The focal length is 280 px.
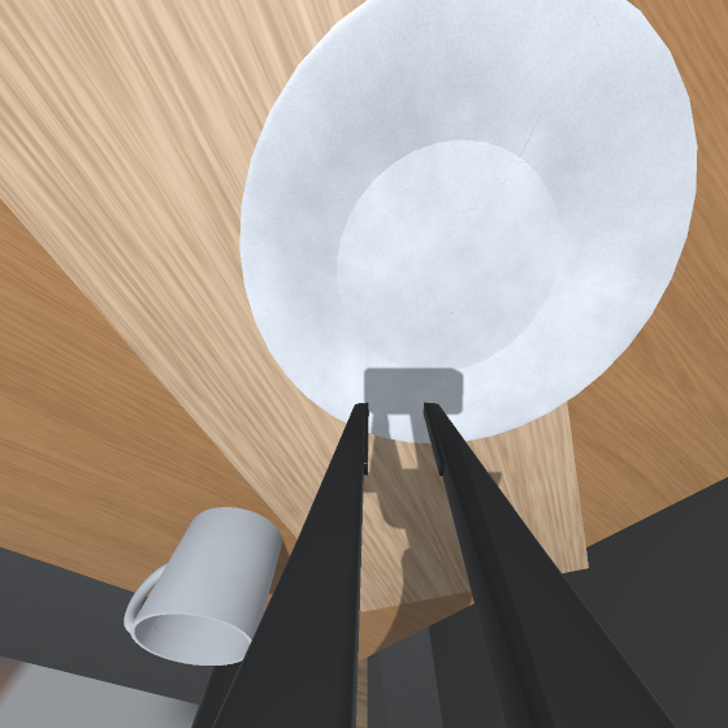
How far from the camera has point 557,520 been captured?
26.9cm

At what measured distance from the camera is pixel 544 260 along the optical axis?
160 mm

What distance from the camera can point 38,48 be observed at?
12.6 centimetres

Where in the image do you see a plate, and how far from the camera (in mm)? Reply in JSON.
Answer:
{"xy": [467, 207], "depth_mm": 148}

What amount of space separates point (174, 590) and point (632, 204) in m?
0.369

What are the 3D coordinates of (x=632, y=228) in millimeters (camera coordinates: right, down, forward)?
(134, -68, 142)

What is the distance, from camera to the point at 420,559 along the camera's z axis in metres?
0.301

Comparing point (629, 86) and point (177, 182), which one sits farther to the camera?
point (177, 182)

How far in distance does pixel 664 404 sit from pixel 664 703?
0.385 meters

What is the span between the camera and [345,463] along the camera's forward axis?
0.083 meters

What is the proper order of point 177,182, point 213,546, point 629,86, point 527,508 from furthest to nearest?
point 527,508
point 213,546
point 177,182
point 629,86

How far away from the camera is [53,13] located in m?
0.121

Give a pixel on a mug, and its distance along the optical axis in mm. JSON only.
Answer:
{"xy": [209, 586], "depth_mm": 212}

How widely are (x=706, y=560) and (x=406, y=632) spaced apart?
38.5 cm

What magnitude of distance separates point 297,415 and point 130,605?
23.3 cm

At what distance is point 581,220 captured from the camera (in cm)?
14.8

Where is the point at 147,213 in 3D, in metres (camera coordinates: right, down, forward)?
(-0.119, -0.082, 0.156)

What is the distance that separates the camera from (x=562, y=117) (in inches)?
4.97

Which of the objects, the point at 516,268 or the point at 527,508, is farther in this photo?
the point at 527,508
